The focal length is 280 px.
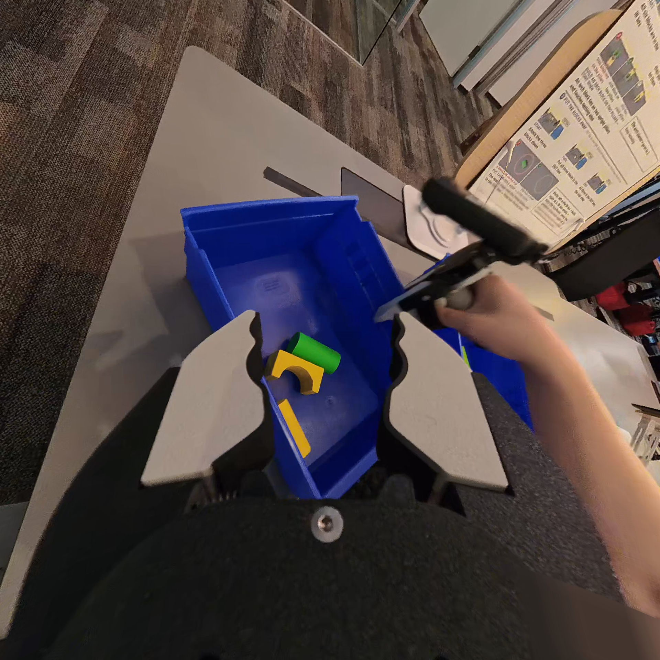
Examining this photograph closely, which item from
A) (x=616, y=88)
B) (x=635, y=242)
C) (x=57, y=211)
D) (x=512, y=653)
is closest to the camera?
(x=512, y=653)

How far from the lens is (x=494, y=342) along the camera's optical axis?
272 mm

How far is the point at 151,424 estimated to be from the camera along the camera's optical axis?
7.1 cm

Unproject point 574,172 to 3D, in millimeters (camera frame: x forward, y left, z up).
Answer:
(446, -394, 254)

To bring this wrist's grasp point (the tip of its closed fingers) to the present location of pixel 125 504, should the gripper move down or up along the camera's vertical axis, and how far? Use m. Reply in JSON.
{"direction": "down", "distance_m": 0.042}

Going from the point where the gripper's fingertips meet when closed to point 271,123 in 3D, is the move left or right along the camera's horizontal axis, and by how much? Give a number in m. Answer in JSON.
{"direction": "left", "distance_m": 0.093}

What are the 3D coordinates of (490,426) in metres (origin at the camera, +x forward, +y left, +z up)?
(0.072, -0.042, -0.025)

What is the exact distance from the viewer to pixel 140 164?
1.044 metres

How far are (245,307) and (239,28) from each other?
2136mm

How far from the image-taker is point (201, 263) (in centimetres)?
22.5

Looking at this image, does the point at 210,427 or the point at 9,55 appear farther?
the point at 9,55

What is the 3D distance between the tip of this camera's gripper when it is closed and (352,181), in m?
0.465

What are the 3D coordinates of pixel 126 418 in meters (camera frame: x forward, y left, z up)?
(0.072, 0.053, -0.023)

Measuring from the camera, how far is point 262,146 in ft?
1.379

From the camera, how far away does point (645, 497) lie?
0.215 m

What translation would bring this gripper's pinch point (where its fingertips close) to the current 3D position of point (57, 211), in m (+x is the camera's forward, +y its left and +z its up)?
(0.717, 0.847, 0.361)

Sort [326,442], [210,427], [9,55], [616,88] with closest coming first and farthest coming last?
[210,427] → [326,442] → [616,88] → [9,55]

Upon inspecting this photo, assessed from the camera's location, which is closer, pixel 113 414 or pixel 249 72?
pixel 113 414

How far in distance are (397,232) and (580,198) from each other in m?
0.317

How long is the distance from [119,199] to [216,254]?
3.228ft

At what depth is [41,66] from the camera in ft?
3.149

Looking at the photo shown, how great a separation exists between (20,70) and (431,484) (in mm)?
1630

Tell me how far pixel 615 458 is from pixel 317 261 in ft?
1.230

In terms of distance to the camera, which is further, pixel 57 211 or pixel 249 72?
pixel 249 72

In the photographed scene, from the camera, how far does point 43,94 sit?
937 mm

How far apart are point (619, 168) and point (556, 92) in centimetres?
21.8

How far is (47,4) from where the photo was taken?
1033 mm
